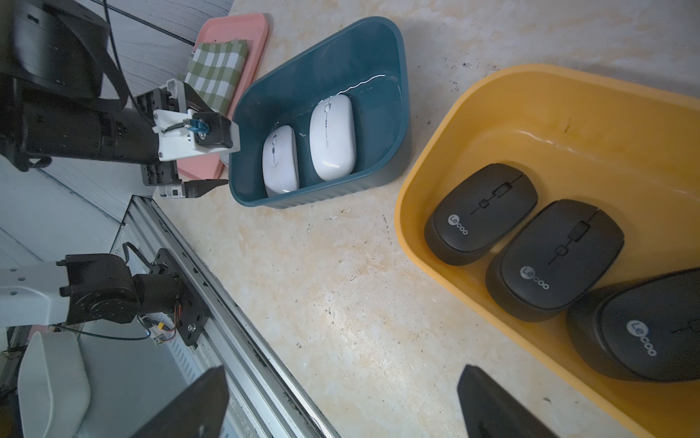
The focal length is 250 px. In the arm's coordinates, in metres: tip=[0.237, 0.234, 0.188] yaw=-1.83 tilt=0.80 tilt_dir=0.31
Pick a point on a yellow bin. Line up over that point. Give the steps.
Yellow bin: pixel (601, 139)
Where the gripper would land: (430, 313)
Error right in the image: about 0.135 m
Error up in the image: about 0.130 m
Image right, in the arm's axes = (cos(yaw), sin(yaw)) = (cos(-1.83), sin(-1.83)) = (-0.256, -0.967)
Image up, in the arm's axes = (-sin(yaw), cos(yaw)) = (0.967, -0.256)
Move = error right * image right + error up * image up = 0.135 * (-0.256, -0.967) + 0.130 * (0.967, -0.256) = (0.091, -0.164) m
Goal = tip + move = (0.237, 0.234) + (0.091, -0.164) = (0.328, 0.070) m
Distance to move = sqrt(0.091^2 + (-0.164)^2) = 0.188 m
Lined up to begin with (within 0.02 m)? 0.188 >= 0.02, so no
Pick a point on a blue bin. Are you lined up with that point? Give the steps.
Blue bin: pixel (356, 62)
Where the gripper would land: (430, 313)
Error right in the image: about -0.066 m
Error up in the image: about 0.270 m
Image right, in the arm's axes = (cos(yaw), sin(yaw)) = (cos(-1.83), sin(-1.83)) = (-0.256, -0.967)
Image up, in the arm's axes = (-sin(yaw), cos(yaw)) = (0.967, -0.256)
Move = error right * image right + error up * image up = -0.066 * (-0.256, -0.967) + 0.270 * (0.967, -0.256) = (0.278, -0.005) m
Goal = tip + move = (0.237, 0.234) + (0.278, -0.005) = (0.515, 0.229) m
Distance to move = sqrt(0.278^2 + (-0.005)^2) = 0.278 m
Lined up (within 0.02 m)? 0.278 >= 0.02, so no
